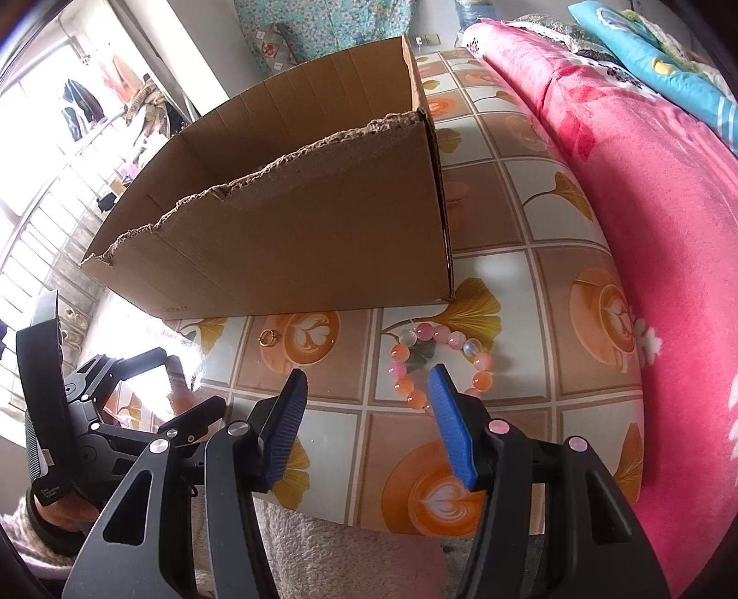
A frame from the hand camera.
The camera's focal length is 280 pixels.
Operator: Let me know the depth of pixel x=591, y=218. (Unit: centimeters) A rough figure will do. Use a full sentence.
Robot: Looking through the camera, pixel x=591, y=218 is about 15 cm away.
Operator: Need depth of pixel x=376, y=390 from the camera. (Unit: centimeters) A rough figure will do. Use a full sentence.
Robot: Pixel x=376, y=390 appears at a camera distance of 15 cm.
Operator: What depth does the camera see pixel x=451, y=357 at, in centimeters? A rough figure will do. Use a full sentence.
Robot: In this image, the depth of pixel x=451, y=357 is roughly 14 cm.
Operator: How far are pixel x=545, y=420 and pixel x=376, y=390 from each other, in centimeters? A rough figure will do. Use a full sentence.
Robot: Taking depth into account, pixel x=545, y=420 and pixel x=376, y=390 are 9 cm apart.
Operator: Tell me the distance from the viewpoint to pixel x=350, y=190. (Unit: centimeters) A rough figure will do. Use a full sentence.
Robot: In this image, the depth of pixel x=350, y=190 is roughly 9 cm.
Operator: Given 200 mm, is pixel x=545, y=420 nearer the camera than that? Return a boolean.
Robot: True
